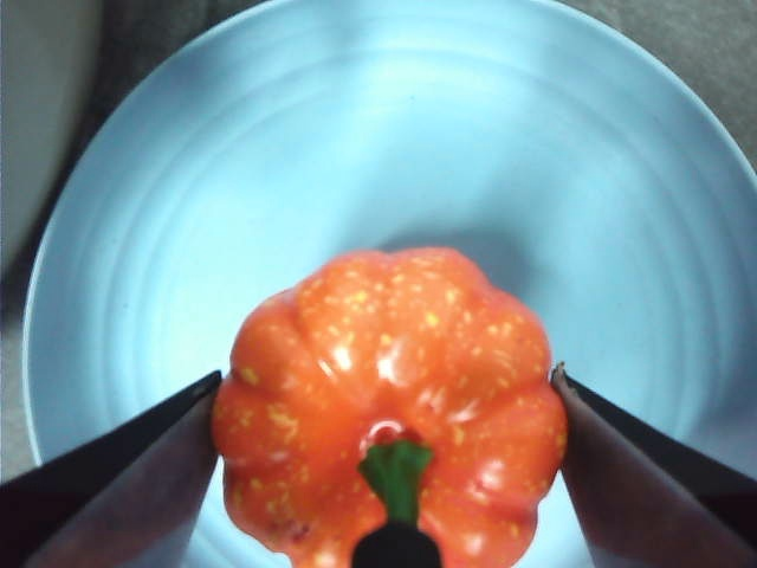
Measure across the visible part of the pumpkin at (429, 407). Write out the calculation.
Actual size ≈ 7.2 cm
Edges: (214, 407), (562, 407)
Size in the image = 562 - 214 = 348 px
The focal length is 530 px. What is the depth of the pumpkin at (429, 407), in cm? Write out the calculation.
Depth = focal length × actual size / size in the image = 530 × 7.2 / 348 = 11.0 cm
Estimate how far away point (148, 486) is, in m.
0.092
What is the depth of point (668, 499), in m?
0.085
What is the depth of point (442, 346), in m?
0.107
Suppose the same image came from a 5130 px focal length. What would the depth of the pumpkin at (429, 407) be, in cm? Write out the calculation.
Depth = focal length × actual size / size in the image = 5130 × 7.2 / 348 = 106.1 cm
